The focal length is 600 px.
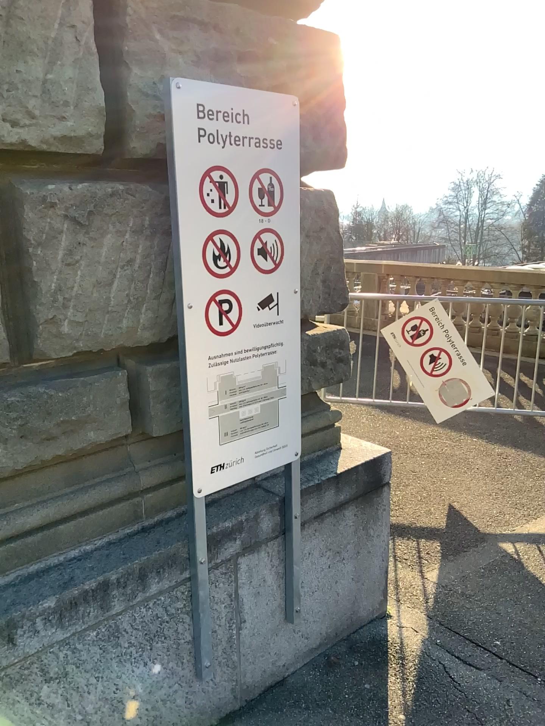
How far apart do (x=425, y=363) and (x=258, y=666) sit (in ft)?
9.17

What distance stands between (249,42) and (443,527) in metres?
2.59

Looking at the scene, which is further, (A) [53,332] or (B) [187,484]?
(B) [187,484]

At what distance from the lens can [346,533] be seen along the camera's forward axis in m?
2.24

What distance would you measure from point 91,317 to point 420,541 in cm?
227

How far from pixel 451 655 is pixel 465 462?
2.17 metres

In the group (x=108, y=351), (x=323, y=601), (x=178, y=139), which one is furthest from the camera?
(x=323, y=601)

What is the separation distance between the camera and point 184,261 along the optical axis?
5.02 ft

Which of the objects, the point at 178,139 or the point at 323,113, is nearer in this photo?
the point at 178,139

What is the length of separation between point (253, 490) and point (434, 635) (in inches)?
42.5

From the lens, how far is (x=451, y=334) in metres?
4.34

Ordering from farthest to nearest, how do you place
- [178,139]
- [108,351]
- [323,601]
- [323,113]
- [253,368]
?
[323,601] → [323,113] → [253,368] → [108,351] → [178,139]

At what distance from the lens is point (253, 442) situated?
5.97ft

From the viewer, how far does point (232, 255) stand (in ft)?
5.41

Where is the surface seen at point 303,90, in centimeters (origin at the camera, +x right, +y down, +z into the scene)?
(11, -86, 197)

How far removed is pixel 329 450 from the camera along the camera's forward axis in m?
2.31

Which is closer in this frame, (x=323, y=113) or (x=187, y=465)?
(x=187, y=465)

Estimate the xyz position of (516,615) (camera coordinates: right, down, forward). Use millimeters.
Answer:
(1031, 1096, 2535)

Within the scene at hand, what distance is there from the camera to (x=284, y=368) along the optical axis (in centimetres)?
188

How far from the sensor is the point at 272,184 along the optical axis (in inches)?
67.5

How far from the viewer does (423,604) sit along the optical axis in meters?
2.59

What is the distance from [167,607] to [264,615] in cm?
39

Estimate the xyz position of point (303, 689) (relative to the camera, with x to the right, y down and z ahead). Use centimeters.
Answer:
(11, 116, 210)
